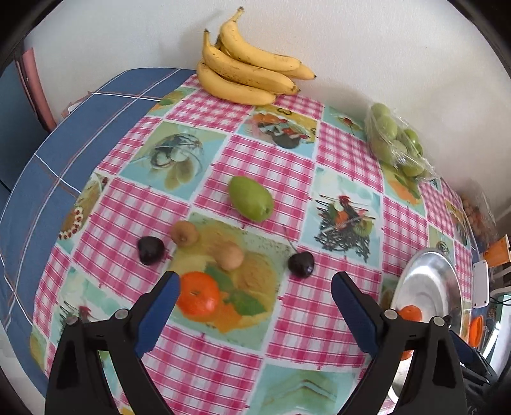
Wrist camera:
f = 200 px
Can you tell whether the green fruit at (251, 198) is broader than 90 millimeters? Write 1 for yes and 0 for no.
0
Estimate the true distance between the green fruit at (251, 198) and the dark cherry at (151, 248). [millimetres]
108 millimeters
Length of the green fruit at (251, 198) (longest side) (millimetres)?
54 millimeters
